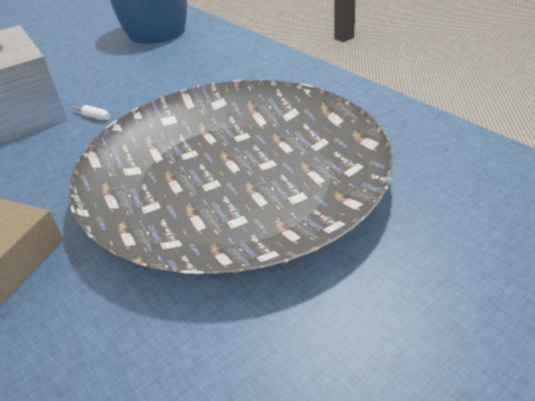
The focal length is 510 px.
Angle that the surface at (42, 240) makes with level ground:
90 degrees
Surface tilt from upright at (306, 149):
90 degrees
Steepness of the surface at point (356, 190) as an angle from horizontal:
22 degrees
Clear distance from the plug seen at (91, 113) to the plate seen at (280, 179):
2 inches
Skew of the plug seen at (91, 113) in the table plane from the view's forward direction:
57 degrees
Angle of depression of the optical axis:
40 degrees
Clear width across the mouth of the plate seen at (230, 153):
10 inches
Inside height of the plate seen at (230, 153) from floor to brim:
1 inch
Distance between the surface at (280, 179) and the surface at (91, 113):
9 inches
